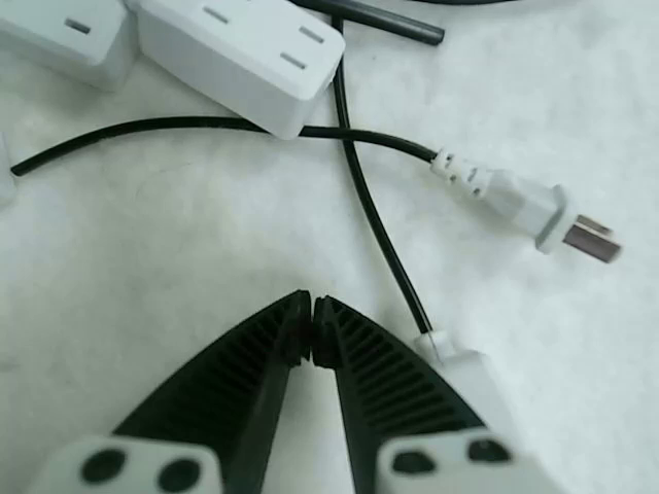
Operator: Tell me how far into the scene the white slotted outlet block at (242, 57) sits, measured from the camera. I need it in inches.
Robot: 4.6 in.
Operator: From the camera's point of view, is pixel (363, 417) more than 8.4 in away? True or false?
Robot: False.
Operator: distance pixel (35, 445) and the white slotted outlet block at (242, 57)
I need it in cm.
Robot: 12.4 cm.
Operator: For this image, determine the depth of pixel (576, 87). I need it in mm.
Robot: 144 mm.
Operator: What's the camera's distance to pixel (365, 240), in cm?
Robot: 14.0 cm.
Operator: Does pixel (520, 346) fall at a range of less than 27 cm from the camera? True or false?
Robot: True.
